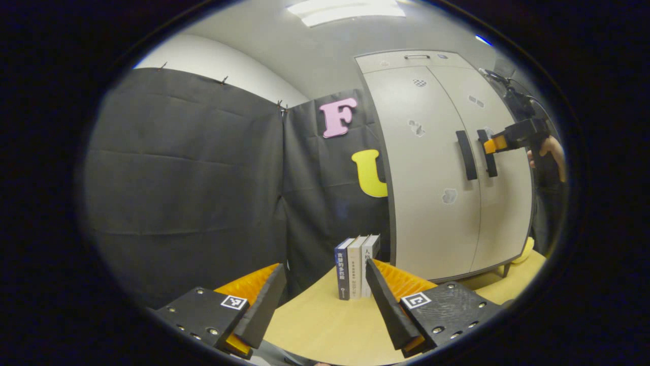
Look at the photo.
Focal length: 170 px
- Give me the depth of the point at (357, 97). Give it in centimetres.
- Roughly 103.6 centimetres.
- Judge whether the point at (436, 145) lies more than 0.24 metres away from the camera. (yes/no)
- yes
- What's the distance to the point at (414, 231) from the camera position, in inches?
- It's roughly 15.3 inches from the lens.
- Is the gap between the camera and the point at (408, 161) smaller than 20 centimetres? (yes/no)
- no
